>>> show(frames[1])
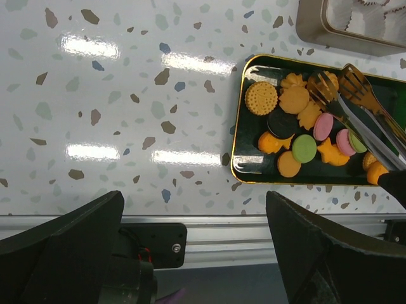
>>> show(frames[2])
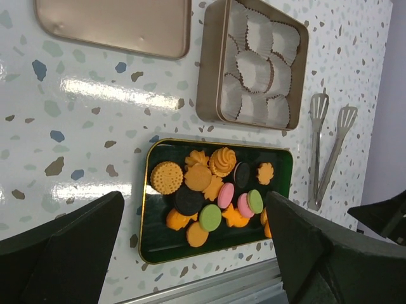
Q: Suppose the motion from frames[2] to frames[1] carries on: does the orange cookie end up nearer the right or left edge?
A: Right.
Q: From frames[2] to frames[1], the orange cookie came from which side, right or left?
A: Left.
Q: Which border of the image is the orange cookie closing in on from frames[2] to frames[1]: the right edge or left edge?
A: Right edge.
